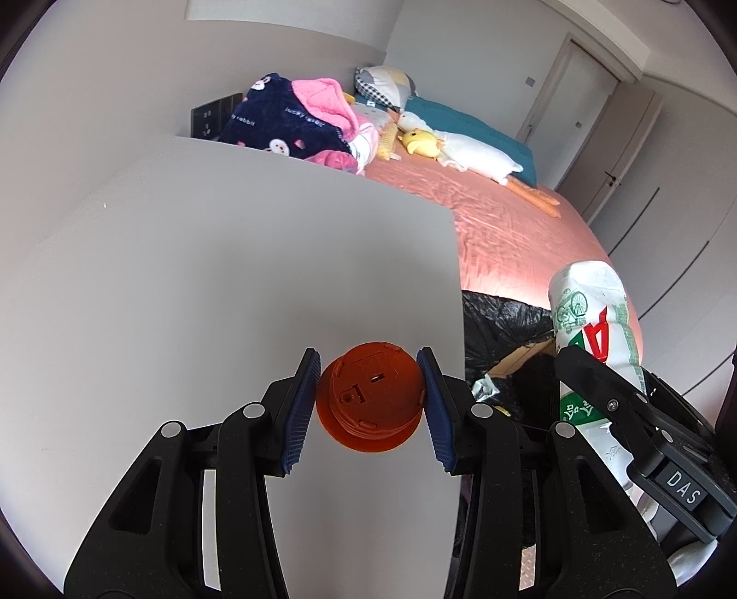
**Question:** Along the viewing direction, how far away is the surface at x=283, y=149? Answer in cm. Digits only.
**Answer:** 46.7

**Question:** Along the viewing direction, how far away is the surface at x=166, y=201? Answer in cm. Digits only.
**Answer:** 25.0

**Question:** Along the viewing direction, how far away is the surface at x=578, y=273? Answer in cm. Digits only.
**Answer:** 12.2

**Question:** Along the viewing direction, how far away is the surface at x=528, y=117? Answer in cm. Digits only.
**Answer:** 219.3

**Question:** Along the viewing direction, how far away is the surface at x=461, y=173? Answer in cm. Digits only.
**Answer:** 131.9

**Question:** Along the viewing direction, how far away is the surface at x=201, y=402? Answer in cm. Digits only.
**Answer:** 14.9

